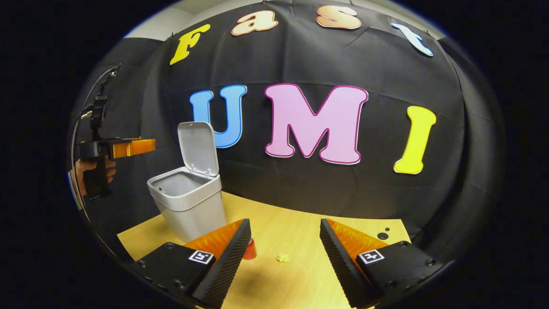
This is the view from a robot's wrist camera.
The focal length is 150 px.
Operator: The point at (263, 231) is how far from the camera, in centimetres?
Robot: About 52.4 centimetres
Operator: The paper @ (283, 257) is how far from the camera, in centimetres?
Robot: About 38.3 centimetres
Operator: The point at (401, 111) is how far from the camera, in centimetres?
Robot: About 35.8 centimetres
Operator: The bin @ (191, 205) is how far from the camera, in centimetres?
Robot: About 31.5 centimetres
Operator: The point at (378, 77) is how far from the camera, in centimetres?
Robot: About 35.0 centimetres
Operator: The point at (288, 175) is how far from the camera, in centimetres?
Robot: About 60.2 centimetres
